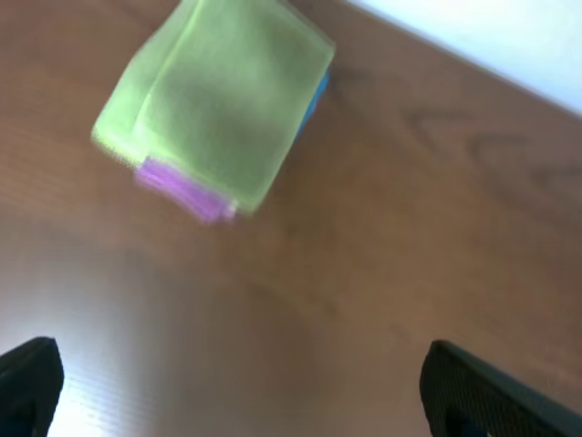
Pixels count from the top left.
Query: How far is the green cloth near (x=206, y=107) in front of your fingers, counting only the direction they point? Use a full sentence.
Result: The green cloth near (x=206, y=107) lies ahead of the gripper tips, along the gripper axis, by 222 millimeters.
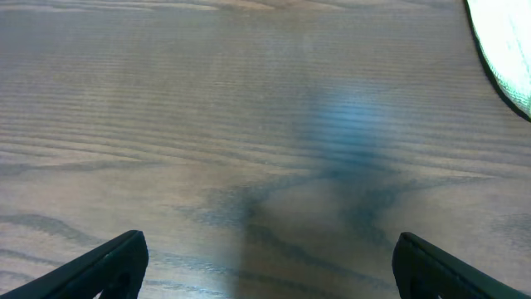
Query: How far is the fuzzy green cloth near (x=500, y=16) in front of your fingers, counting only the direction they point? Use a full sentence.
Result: The fuzzy green cloth near (x=500, y=16) lies ahead of the gripper tips, along the gripper axis, by 217 millimeters.
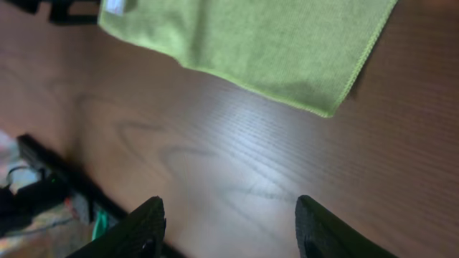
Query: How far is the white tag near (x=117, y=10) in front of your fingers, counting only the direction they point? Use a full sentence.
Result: The white tag near (x=117, y=10) lies ahead of the gripper tips, along the gripper axis, by 237 millimeters.
